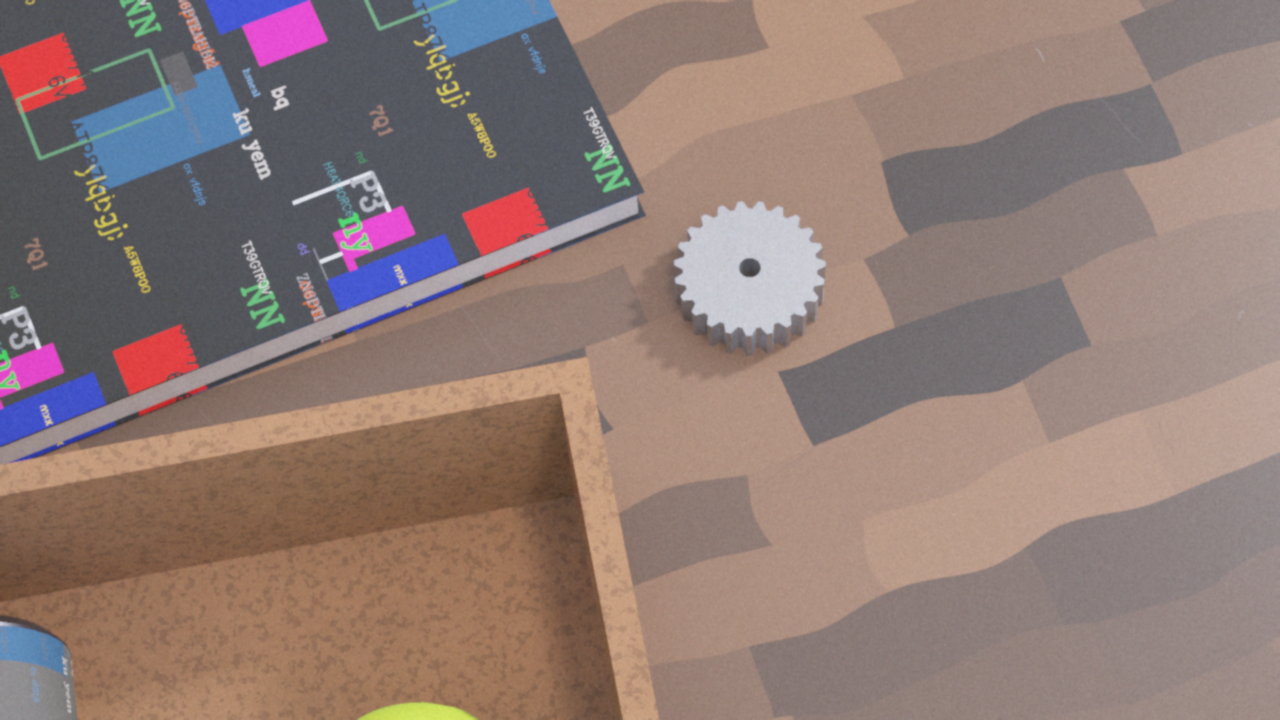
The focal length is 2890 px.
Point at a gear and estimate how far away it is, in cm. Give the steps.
Location: (749, 278)
Edges: (675, 279), (824, 279)
Span in the image = 824 - 675 = 149 px
Real span ≈ 4.5 cm
Depth = focal length × real span / span in the image = 2890 × 4.5 / 149 = 87.3 cm
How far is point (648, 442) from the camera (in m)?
0.86
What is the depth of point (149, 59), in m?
0.91
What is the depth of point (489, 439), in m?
0.81
